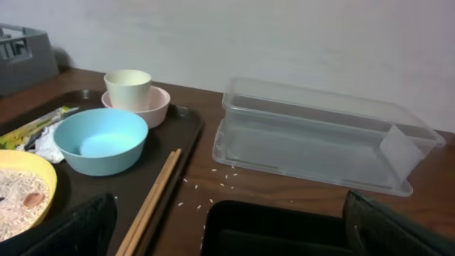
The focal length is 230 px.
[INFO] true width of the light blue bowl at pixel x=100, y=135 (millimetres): 109
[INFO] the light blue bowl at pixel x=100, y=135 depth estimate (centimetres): 36.1
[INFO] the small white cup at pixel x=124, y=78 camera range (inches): 16.1
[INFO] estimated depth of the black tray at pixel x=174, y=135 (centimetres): 41.7
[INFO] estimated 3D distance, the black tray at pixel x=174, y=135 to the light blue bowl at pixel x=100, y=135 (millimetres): 118
